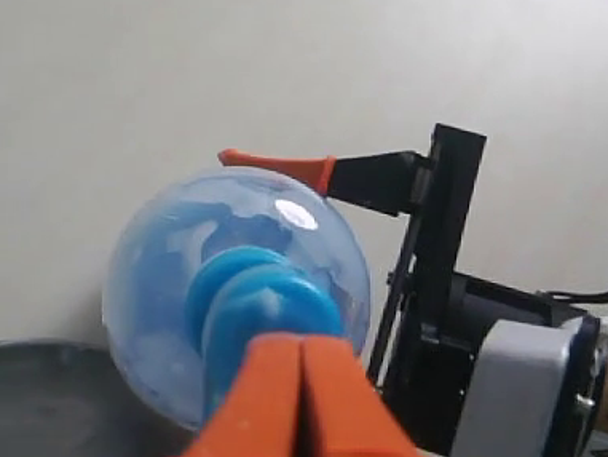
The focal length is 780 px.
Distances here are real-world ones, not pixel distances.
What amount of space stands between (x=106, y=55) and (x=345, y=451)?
41.1 cm

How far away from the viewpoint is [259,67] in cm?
47.9

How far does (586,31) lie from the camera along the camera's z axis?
54.9cm

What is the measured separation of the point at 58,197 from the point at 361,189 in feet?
0.68

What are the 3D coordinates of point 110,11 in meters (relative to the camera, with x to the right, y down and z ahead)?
(-0.117, -0.131, 0.469)

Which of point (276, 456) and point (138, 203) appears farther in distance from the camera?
point (138, 203)

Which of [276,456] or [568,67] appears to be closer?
[276,456]

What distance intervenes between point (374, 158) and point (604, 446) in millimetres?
122

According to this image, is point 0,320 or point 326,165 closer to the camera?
point 326,165

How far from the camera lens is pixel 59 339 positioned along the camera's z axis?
38.3 centimetres

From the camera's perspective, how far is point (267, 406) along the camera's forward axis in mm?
94

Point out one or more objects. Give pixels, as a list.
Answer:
- blue pump (272, 305)

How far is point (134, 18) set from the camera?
47.1 cm

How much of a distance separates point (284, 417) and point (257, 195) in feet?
0.51

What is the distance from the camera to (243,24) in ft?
1.60

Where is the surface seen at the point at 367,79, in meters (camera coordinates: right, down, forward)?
(0.041, -0.095, 0.494)

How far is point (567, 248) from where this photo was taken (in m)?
0.48

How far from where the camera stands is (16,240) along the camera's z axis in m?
0.41
